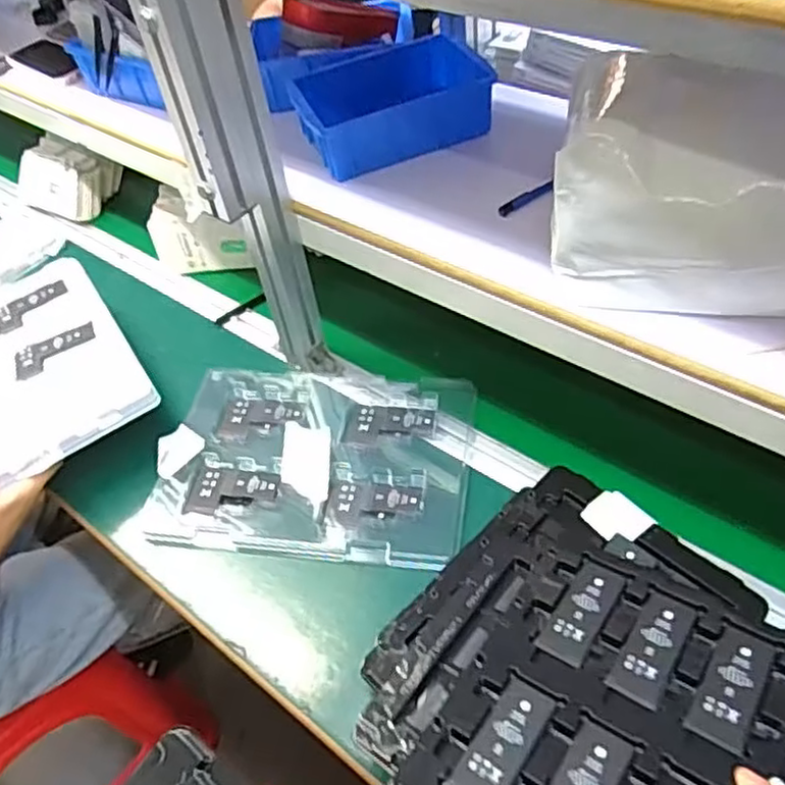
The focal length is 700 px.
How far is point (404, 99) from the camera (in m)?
0.733
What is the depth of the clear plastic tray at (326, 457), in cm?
77.8
